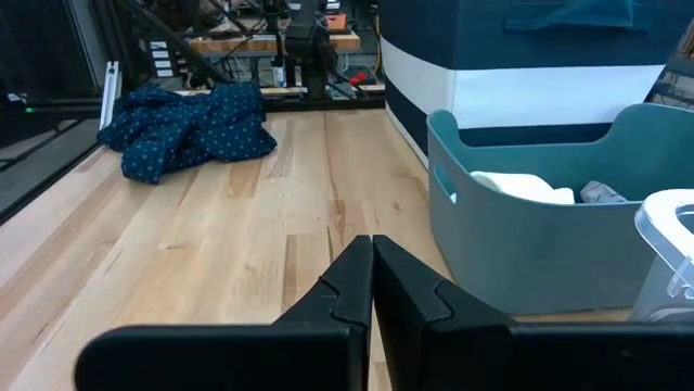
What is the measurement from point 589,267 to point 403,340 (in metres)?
0.229

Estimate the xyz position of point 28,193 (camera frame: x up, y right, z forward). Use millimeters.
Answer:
(4, -404, 446)

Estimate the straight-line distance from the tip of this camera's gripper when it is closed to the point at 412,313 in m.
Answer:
0.040

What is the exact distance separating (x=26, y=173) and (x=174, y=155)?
224 millimetres

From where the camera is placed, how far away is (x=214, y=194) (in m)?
0.444

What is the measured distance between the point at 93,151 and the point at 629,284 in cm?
69.2

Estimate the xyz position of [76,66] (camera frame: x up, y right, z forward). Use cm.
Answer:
(26.8, -55.4, 72.1)

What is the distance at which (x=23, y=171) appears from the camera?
1.641 feet

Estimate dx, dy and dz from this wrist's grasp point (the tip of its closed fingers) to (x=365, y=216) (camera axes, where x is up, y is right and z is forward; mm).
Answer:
(-4, 13, 294)

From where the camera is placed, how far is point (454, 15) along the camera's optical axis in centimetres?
32.9

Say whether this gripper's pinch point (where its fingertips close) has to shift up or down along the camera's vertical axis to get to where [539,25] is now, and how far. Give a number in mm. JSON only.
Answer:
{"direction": "up", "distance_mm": 178}

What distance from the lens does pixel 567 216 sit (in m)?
0.213

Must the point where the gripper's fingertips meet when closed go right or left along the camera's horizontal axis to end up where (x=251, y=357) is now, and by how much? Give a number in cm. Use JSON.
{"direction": "left", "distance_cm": 2.0}

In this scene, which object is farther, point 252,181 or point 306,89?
point 306,89

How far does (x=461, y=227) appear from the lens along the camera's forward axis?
0.901 feet

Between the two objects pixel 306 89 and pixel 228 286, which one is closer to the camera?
pixel 228 286

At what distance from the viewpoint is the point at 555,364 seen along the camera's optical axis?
0.116 feet

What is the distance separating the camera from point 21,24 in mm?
649

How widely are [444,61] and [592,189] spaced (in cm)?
21.8

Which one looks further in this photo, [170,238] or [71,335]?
[170,238]

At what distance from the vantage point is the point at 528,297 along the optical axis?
263mm

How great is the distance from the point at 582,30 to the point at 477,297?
0.900 feet

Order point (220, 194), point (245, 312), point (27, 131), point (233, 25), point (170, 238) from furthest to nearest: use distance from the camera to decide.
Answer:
point (233, 25) → point (27, 131) → point (220, 194) → point (170, 238) → point (245, 312)

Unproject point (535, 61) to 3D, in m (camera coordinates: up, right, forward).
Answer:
(0.136, 0.191, 0.353)

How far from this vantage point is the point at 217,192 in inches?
17.69

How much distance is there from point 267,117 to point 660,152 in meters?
0.586

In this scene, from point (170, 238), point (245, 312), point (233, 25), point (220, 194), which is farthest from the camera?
point (233, 25)
